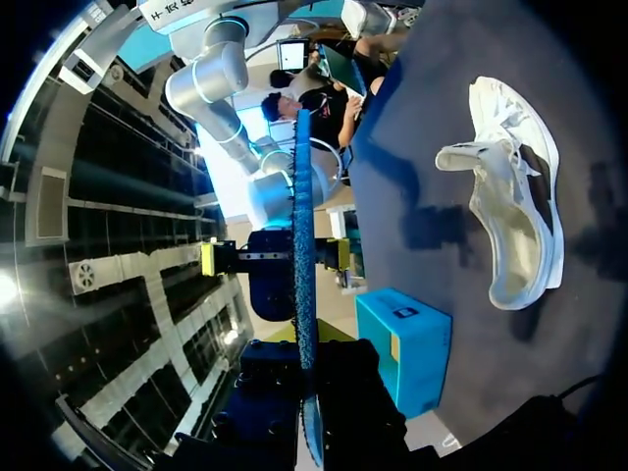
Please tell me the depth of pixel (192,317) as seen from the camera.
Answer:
about 480 cm
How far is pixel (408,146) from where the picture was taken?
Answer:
about 44 cm
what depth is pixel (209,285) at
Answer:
about 589 cm
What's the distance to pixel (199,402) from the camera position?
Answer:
about 373 cm
